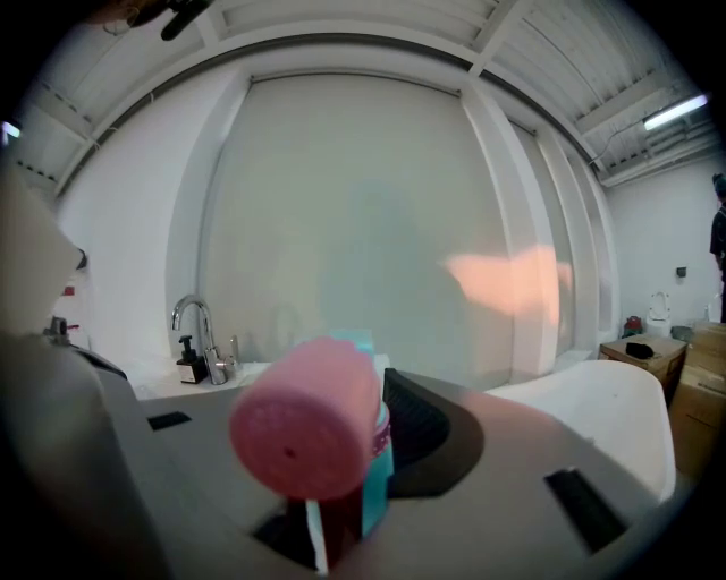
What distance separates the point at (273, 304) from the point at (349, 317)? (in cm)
29.4 cm.
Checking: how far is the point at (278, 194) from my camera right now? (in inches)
24.8 in.
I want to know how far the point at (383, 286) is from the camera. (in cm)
66.8 cm.
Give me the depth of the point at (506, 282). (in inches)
30.6 in.
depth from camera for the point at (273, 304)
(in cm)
60.0 cm.
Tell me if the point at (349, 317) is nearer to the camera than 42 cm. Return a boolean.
False
